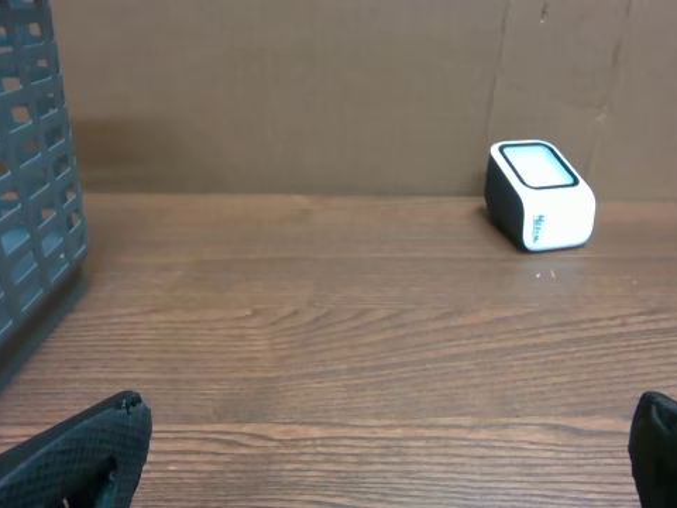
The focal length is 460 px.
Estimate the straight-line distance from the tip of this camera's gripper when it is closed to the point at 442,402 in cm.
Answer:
23.4

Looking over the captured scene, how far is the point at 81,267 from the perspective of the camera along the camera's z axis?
0.44 m

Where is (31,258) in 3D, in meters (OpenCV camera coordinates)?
(-0.219, 0.004, 0.350)

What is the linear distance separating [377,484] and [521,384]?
13.0 cm

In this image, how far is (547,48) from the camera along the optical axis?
0.52 meters

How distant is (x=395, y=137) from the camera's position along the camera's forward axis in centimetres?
59.6

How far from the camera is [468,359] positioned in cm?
34.5

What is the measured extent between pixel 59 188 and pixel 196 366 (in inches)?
7.01

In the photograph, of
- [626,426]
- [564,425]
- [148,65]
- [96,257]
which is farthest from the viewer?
[148,65]

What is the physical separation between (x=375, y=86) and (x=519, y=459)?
0.45 metres

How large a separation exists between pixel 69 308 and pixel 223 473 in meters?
0.23

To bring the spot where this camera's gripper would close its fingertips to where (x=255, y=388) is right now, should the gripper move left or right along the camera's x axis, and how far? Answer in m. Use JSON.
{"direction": "left", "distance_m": 0.065}

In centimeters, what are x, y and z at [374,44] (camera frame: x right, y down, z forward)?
(4.4, -24.8, 54.0)

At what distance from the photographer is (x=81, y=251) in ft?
1.34

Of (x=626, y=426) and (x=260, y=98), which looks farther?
(x=260, y=98)

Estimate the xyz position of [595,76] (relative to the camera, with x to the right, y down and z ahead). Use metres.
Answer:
(0.318, -0.219, 0.535)

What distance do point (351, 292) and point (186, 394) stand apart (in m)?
0.17

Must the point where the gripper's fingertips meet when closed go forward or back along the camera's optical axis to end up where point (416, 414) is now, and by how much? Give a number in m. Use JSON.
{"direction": "forward", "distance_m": 0.207}

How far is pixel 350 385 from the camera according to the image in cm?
32.7

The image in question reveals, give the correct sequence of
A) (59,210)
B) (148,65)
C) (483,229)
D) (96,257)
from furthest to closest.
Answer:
(148,65)
(483,229)
(96,257)
(59,210)

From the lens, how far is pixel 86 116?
0.62 m

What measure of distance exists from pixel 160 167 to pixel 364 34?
32.2 cm

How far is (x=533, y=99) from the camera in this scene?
0.56 m

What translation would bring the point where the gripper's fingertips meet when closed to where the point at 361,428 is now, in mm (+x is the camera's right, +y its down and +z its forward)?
(7, 78, 200)

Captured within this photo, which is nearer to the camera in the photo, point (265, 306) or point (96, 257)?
point (265, 306)

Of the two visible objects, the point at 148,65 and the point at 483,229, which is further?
the point at 148,65

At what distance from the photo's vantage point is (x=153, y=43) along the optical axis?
1.845 feet
